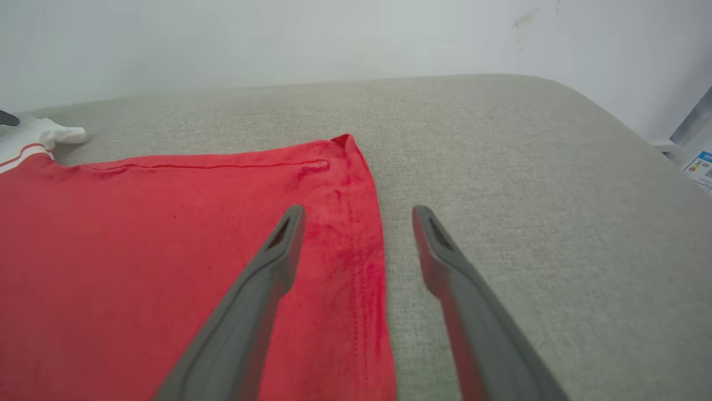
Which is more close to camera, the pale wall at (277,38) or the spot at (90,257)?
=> the spot at (90,257)
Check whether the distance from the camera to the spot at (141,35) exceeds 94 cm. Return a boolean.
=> false
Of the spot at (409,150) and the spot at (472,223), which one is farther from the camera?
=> the spot at (409,150)
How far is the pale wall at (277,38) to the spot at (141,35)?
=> 24.7 cm
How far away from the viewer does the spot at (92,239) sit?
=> 17.3 cm
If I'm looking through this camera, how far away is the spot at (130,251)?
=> 16.5 cm
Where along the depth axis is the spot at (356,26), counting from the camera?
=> 47.9 cm
